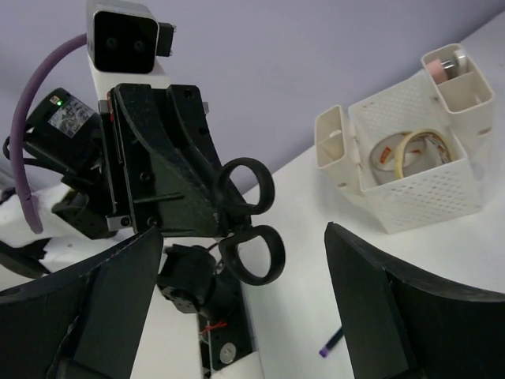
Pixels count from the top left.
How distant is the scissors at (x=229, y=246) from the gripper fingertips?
0.5 in
